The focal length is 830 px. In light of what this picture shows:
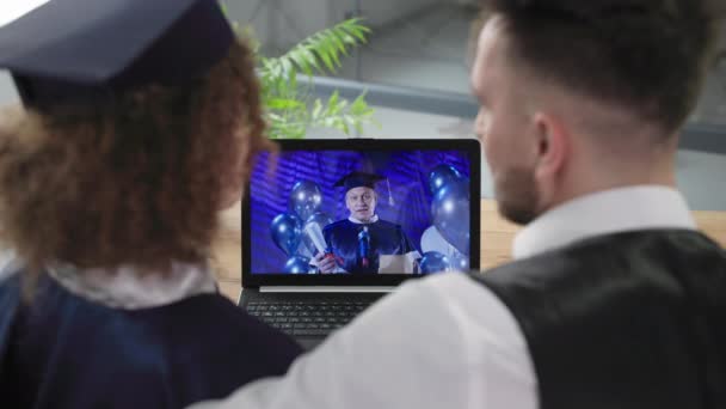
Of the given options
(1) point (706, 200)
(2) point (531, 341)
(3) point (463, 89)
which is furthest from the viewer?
(3) point (463, 89)

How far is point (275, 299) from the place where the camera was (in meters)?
1.53

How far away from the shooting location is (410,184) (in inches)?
60.9

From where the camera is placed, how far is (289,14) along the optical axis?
17.9 feet

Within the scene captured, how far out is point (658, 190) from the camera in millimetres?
879

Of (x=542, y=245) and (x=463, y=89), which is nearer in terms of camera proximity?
(x=542, y=245)

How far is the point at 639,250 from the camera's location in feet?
2.72

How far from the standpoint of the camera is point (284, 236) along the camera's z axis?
155 centimetres

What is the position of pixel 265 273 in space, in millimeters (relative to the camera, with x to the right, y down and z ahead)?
(-183, 129, 1559)

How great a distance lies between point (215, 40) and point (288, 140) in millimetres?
703

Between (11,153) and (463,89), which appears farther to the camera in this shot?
(463,89)

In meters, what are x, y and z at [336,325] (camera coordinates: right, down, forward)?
(-0.05, 0.21, 1.44)

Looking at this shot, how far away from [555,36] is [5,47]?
560 millimetres

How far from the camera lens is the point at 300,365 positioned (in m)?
0.83

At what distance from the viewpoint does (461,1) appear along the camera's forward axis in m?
1.18

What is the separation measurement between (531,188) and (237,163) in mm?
339

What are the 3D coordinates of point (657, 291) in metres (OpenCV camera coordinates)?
(0.28, 0.08, 0.79)

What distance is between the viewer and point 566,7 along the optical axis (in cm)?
88

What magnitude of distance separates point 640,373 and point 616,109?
0.27 m

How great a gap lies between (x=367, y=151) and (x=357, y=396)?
0.81 meters

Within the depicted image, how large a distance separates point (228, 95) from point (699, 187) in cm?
345

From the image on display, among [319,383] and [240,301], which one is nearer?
[319,383]

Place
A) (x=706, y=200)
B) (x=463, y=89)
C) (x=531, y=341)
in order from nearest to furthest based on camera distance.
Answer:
(x=531, y=341) → (x=706, y=200) → (x=463, y=89)
